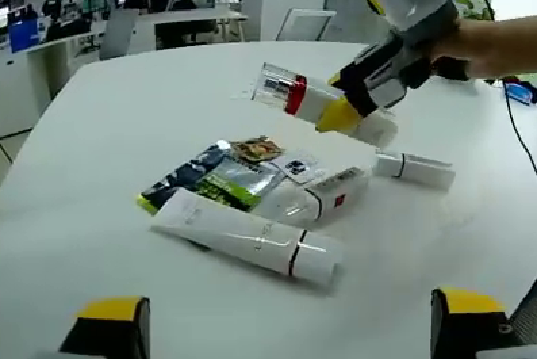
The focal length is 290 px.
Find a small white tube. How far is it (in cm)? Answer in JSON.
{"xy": [292, 252], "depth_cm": 23.3}
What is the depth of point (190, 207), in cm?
28.2
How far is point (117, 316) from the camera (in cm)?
7.3
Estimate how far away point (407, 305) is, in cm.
22.0
